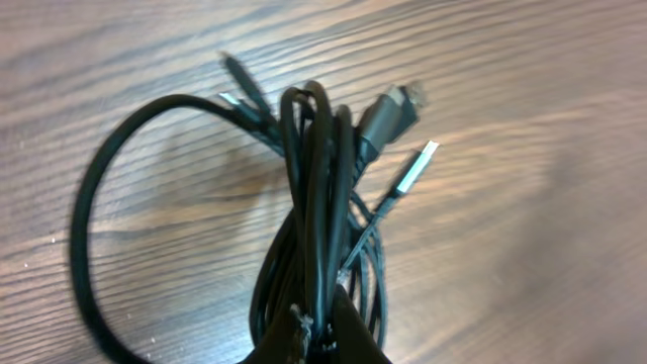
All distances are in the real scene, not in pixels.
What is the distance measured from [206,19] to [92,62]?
75mm

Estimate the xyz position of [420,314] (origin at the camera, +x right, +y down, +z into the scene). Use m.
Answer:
(0.081, 0.112, 0.276)

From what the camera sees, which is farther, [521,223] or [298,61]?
[521,223]

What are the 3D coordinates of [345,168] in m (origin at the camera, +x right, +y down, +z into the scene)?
(0.006, -0.004, 0.089)

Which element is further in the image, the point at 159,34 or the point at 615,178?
the point at 615,178

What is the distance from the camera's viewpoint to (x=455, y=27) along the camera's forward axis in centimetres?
27.5

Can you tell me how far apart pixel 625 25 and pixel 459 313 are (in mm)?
340

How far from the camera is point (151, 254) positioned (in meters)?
0.213

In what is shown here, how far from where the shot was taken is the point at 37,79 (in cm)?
19.2

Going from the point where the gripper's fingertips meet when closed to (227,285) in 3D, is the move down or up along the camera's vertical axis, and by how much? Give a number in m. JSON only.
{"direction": "down", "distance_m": 0.038}

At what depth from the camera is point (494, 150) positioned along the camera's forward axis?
293 mm

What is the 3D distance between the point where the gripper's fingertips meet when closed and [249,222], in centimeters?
14.6

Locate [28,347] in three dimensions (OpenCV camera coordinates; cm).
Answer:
(-17.7, 9.9, 19.6)

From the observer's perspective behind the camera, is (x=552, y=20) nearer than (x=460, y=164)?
No

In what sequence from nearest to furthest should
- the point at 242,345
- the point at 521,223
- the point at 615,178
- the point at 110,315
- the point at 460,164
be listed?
the point at 110,315
the point at 242,345
the point at 460,164
the point at 521,223
the point at 615,178

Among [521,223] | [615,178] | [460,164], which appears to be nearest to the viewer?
[460,164]

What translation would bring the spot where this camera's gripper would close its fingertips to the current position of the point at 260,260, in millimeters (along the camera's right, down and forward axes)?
(-45, 22, 140)

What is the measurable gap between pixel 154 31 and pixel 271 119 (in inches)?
3.62

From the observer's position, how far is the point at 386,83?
259 mm

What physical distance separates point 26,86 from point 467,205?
32.3cm

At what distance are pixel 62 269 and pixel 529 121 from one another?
382mm

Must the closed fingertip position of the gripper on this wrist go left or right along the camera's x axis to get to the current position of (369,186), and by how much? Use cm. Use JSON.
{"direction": "right", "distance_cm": 3.6}

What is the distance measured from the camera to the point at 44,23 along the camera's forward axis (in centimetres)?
19.2

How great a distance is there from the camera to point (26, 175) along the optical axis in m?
0.192

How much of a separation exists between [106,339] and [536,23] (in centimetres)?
42.7

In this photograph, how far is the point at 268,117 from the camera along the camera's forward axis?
227 mm

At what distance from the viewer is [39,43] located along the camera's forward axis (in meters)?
0.191
